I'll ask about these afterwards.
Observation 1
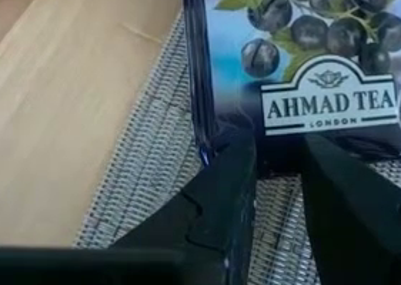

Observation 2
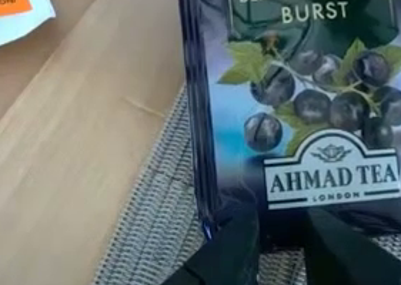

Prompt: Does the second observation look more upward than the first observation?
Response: yes

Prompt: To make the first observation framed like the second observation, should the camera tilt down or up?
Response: up

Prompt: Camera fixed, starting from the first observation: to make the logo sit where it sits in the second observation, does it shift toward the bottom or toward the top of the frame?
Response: toward the bottom

